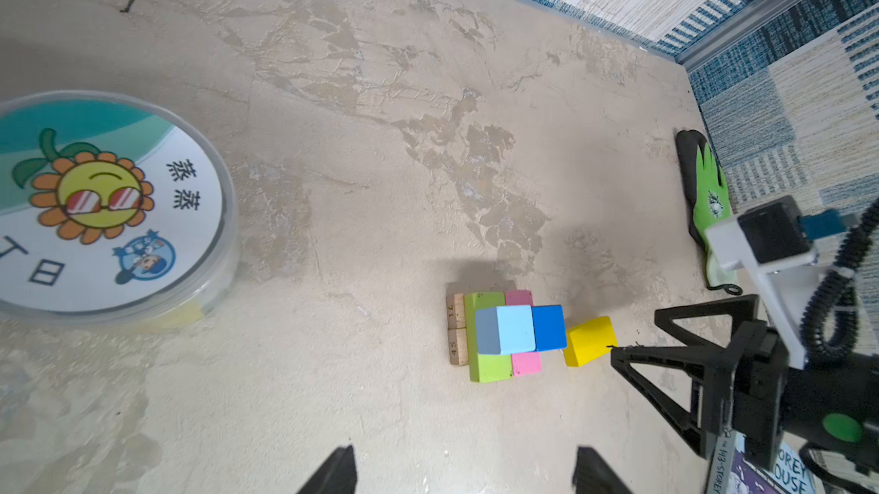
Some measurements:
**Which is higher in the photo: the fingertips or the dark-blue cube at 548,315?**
The dark-blue cube at 548,315

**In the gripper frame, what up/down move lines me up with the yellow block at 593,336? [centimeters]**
14 cm down

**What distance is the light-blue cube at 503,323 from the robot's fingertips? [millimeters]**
140 mm

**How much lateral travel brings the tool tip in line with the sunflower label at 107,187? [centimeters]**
13 cm to the left

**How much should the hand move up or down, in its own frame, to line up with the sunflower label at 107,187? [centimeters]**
5 cm up

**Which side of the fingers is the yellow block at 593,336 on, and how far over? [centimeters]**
13 cm to the right

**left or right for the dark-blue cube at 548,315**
Right

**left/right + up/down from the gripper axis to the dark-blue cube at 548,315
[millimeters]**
63 mm to the right, 73 mm down

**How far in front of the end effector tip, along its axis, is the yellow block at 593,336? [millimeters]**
192 mm

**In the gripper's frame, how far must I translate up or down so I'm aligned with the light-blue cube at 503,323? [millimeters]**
64 mm down

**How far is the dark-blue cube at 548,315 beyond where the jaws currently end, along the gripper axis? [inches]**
6 in

